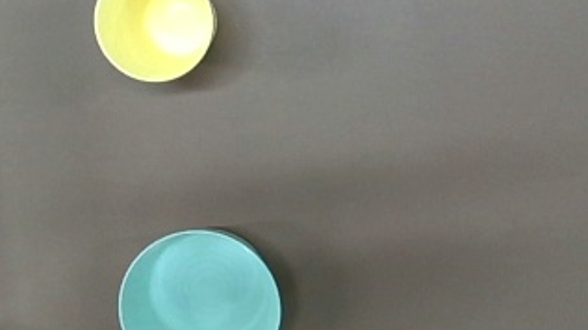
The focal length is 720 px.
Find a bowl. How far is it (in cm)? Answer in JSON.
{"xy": [199, 308], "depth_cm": 58.3}
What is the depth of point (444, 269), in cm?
57.1
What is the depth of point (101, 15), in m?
0.471
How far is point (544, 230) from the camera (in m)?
0.565
